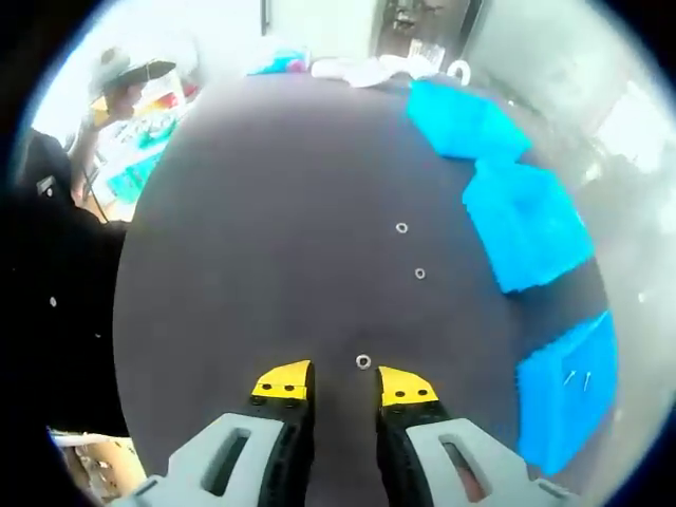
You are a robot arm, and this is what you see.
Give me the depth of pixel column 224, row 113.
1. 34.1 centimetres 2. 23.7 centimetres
2
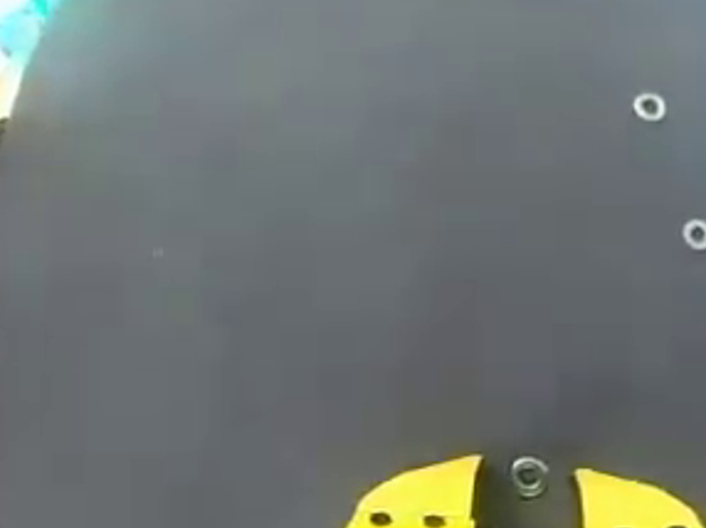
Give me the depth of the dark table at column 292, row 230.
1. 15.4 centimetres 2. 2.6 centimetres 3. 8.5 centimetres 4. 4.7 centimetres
1
